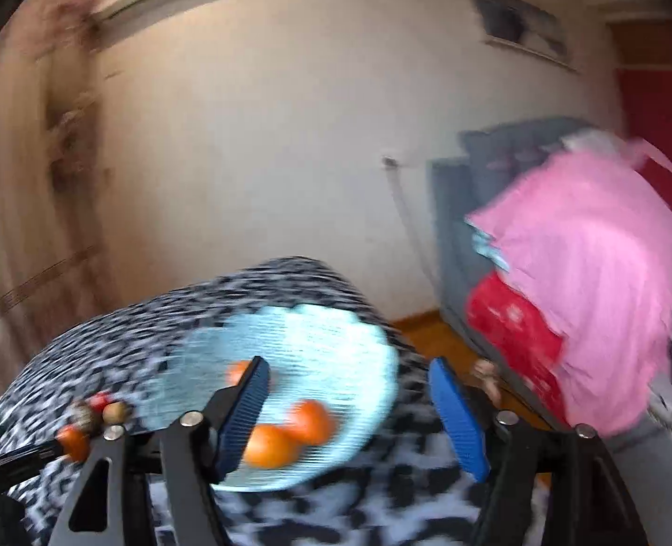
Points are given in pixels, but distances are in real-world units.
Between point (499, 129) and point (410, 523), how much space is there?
4.789 feet

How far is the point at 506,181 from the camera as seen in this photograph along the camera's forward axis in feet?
3.647

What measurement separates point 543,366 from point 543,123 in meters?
1.271

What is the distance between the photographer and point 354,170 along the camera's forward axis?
49.48 inches

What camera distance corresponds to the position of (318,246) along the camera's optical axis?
1319 millimetres

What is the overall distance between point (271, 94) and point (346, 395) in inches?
50.67

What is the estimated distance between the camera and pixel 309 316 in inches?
12.46

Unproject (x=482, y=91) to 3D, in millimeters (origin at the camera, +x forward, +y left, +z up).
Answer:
(1226, -800, 1028)

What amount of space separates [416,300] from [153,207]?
1408 millimetres

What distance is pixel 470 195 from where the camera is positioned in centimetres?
122.1

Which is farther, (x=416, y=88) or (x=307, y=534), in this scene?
(x=416, y=88)

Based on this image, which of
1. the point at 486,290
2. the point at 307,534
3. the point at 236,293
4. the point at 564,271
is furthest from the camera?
the point at 486,290

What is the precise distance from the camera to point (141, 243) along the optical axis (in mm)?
1169

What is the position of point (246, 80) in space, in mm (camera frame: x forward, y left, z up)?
(1055, 410, 877)

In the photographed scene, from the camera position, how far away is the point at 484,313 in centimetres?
106.6

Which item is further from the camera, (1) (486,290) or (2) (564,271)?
(1) (486,290)

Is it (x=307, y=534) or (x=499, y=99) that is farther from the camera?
(x=499, y=99)

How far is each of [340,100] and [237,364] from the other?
1.254 meters

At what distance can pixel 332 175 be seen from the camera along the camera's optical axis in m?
1.247

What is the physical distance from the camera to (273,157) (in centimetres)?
118.2

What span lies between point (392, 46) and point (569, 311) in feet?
4.558

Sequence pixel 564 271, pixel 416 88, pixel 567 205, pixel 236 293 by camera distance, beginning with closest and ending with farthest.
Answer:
pixel 236 293, pixel 564 271, pixel 567 205, pixel 416 88

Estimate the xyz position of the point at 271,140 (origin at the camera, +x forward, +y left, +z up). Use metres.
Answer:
(1.158, 0.284, 0.587)
